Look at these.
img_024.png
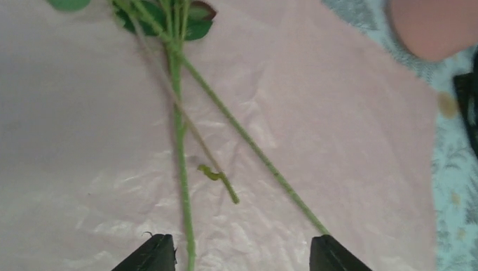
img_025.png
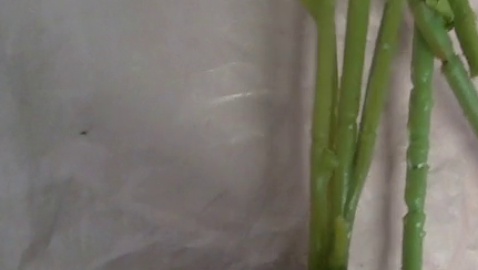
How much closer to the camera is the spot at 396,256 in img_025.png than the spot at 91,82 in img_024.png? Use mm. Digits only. 114
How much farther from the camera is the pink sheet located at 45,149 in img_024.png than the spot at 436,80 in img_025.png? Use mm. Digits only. 91
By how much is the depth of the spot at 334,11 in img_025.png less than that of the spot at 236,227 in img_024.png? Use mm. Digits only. 150
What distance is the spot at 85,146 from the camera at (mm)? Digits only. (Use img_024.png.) 207
